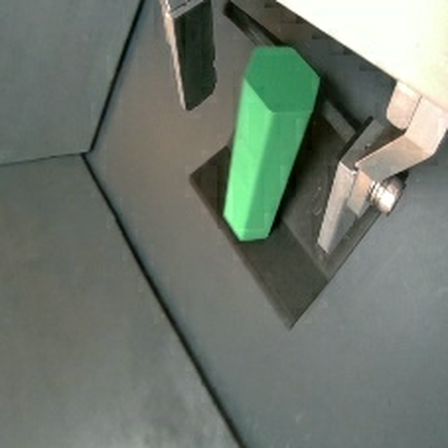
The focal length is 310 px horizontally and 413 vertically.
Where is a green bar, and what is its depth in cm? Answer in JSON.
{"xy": [279, 89], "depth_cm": 15.2}
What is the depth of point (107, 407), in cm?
29.0
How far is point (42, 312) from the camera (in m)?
0.320
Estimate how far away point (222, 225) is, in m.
0.238
